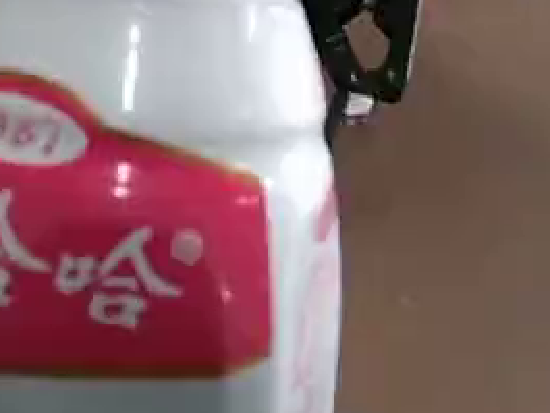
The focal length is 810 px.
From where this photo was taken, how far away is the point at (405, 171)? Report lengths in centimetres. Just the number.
48.5
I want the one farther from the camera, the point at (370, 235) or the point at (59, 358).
point at (370, 235)
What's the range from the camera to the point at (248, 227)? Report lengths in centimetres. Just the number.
8.1
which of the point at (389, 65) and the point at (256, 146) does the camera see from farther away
point at (389, 65)
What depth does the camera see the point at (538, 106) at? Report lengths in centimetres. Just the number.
56.4
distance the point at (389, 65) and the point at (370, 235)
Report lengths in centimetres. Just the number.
9.2
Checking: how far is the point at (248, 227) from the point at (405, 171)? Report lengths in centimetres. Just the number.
41.2
